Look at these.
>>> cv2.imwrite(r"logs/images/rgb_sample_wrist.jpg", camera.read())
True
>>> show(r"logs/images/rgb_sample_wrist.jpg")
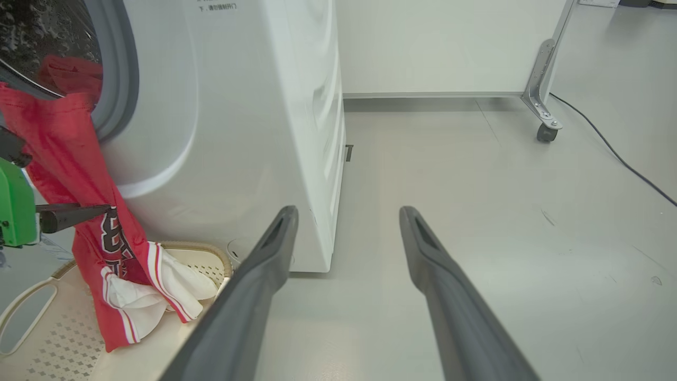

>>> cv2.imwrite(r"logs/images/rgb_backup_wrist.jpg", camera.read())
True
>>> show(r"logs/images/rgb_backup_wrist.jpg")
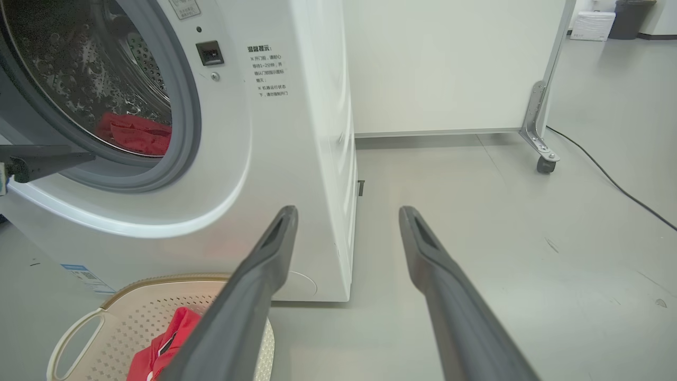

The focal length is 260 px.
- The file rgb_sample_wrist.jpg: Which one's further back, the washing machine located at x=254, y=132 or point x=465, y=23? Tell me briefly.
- Looks like point x=465, y=23.
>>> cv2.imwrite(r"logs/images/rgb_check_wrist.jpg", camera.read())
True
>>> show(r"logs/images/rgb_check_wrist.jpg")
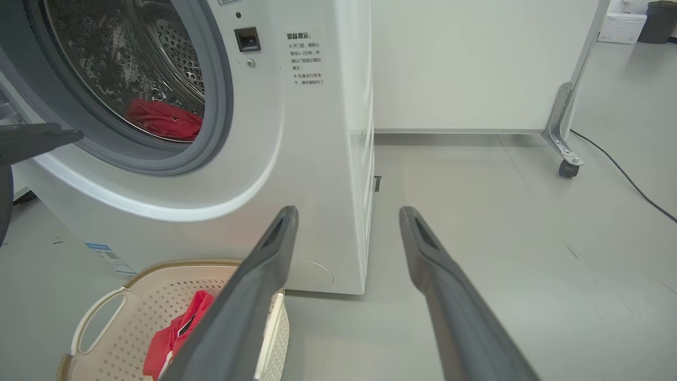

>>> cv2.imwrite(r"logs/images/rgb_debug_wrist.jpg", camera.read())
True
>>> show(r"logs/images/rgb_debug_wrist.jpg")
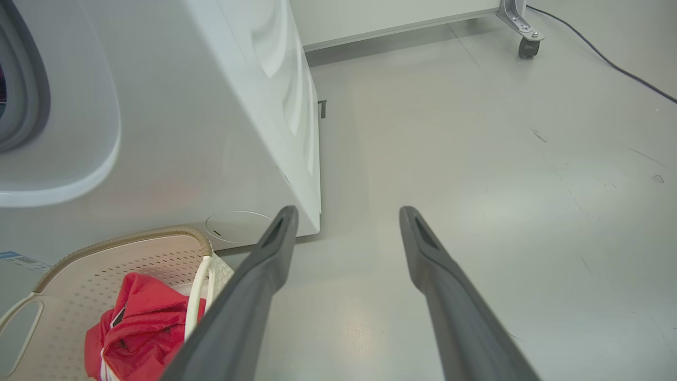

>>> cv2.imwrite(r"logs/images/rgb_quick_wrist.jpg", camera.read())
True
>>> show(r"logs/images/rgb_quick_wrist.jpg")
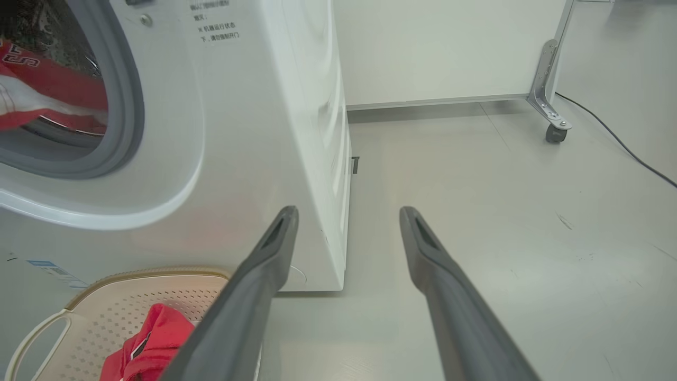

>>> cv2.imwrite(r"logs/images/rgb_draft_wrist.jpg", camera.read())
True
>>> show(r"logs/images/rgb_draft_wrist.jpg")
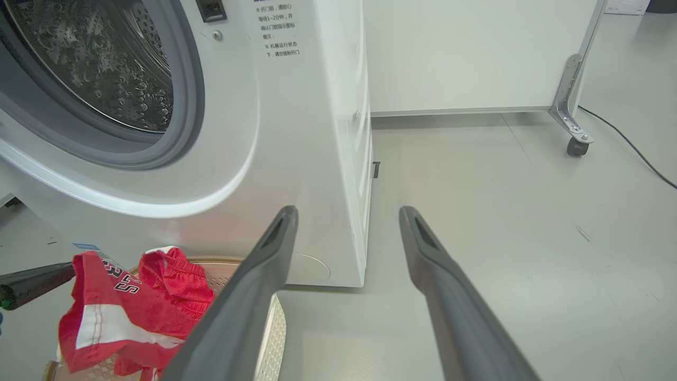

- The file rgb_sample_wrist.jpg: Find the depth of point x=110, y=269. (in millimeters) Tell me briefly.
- Maybe 328 mm.
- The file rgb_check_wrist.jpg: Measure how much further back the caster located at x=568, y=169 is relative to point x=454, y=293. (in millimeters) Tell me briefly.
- About 601 mm further away.
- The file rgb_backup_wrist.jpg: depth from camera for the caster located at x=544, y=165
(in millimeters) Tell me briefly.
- Its depth is about 692 mm.
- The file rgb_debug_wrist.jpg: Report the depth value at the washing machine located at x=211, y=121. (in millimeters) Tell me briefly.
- Somewhere near 232 mm.
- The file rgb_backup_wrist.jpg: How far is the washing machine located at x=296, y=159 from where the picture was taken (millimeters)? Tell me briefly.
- Approximately 271 mm.
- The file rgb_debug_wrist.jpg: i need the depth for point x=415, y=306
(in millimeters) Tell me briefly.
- It's about 334 mm away.
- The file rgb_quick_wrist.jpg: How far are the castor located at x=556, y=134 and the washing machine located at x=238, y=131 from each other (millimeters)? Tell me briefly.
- About 759 mm.
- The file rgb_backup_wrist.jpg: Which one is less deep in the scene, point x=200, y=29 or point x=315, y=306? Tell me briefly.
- Point x=200, y=29 sits closer.
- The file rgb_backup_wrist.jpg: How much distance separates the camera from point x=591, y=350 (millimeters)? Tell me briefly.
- 367 mm, roughly.
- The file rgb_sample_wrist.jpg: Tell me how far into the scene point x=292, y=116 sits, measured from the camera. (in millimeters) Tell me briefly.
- 231 mm from the camera.
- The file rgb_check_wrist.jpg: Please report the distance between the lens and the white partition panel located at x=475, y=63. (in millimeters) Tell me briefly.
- Depth: 682 mm.
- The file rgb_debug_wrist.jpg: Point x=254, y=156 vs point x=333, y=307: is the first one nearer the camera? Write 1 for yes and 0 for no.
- 1
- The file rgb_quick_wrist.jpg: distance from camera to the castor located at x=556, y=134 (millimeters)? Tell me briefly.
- 629 mm.
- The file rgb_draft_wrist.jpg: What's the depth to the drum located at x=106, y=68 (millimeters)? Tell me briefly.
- Its depth is about 445 mm.
